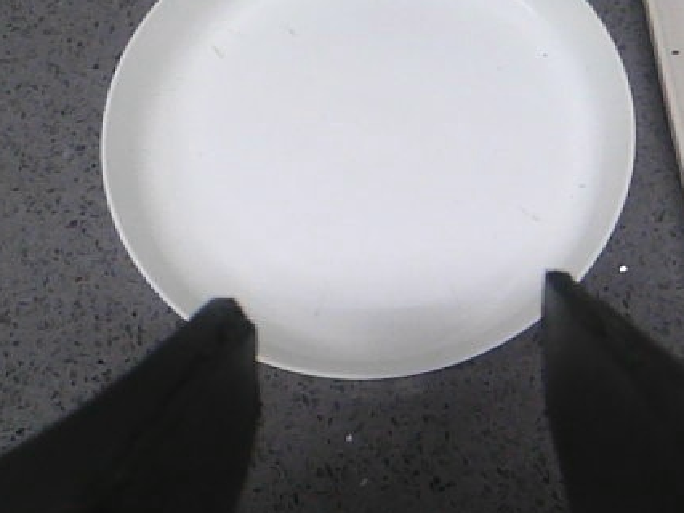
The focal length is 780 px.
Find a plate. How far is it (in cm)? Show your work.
Pixel: (367, 124)
Edge pixels: (103, 142), (633, 142)
Apparent size = 633 - 103 = 530 px
Real size ≈ 18.3 cm
Depth = focal length · real size / apparent size = 780 · 18.3 / 530 = 26.9 cm
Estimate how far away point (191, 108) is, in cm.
30.0
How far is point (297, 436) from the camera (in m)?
0.25
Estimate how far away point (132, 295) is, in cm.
27.2
